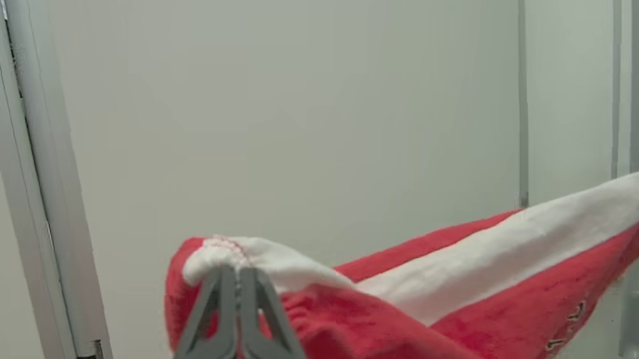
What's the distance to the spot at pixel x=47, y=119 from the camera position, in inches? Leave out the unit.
16.7
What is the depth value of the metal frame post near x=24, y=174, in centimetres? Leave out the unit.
40.5
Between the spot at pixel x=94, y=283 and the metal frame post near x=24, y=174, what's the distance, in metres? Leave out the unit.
0.132
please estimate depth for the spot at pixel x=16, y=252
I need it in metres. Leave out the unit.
0.393
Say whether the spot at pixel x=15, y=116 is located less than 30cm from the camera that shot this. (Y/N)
N
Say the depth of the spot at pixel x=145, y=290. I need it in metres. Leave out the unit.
0.486
